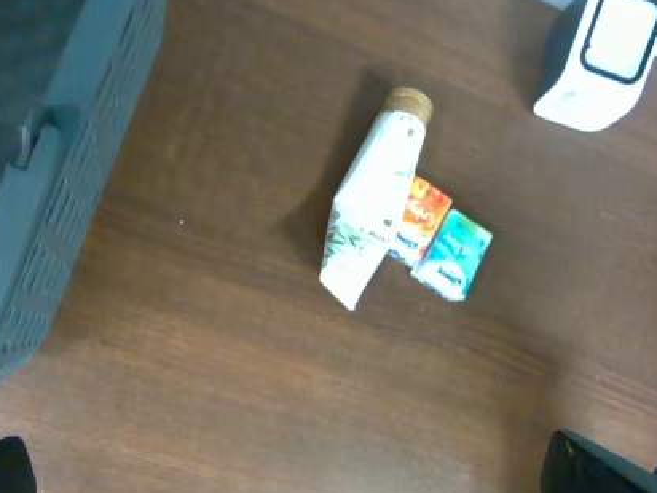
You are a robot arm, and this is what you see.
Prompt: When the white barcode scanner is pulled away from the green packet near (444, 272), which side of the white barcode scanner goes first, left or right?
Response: right

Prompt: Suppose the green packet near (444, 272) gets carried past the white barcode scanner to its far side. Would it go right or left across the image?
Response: right

